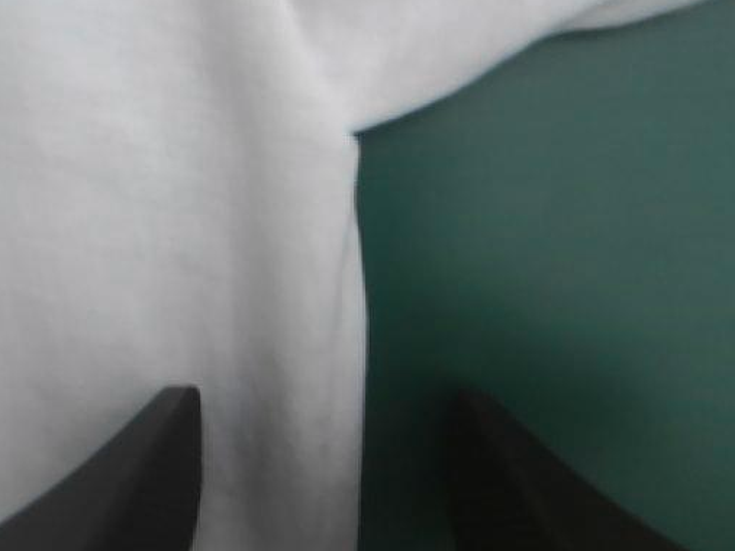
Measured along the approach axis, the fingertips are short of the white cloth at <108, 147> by 16 millimeters.
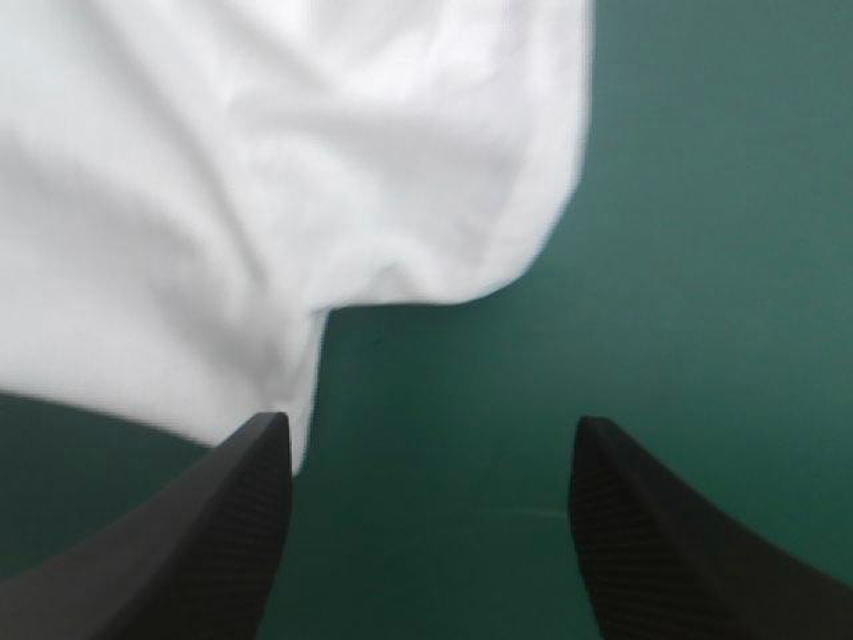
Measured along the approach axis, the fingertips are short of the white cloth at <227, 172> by 89 millimeters.
